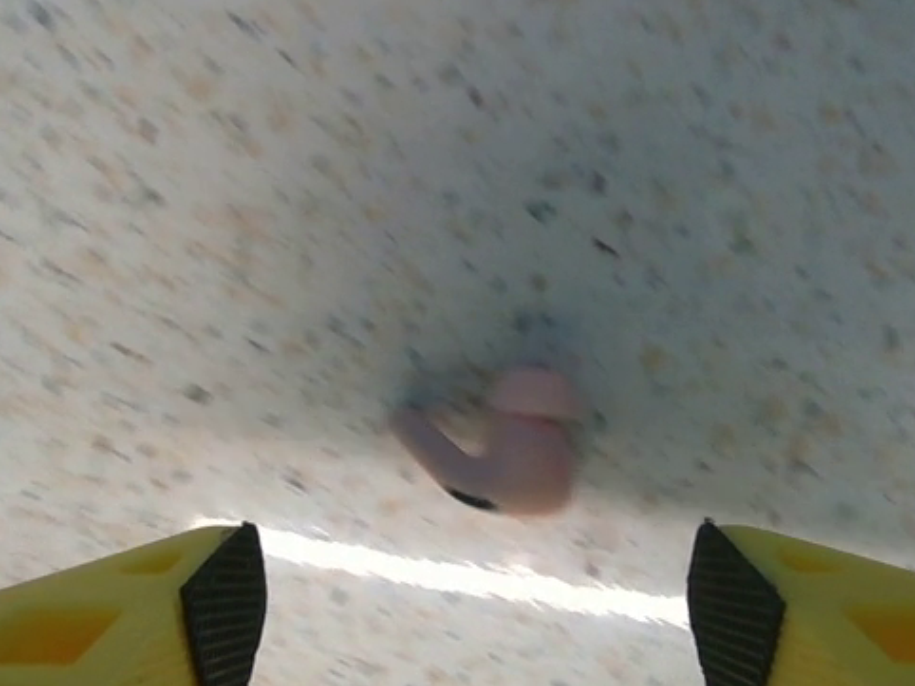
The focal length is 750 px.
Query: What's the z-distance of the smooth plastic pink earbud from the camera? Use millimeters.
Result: 123 millimetres
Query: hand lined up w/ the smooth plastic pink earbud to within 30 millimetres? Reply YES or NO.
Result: YES
